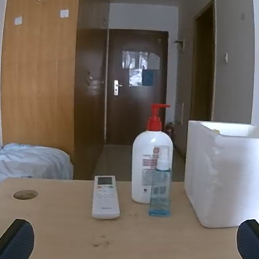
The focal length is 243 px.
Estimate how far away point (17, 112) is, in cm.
163.7
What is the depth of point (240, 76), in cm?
173.6
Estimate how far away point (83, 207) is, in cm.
46.0
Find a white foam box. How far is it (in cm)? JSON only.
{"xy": [241, 177], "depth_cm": 36.5}
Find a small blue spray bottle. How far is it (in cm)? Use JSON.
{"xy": [159, 189], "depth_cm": 42.9}
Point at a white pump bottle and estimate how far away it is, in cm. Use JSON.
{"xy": [152, 161], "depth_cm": 46.1}
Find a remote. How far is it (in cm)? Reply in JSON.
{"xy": [106, 201], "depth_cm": 45.1}
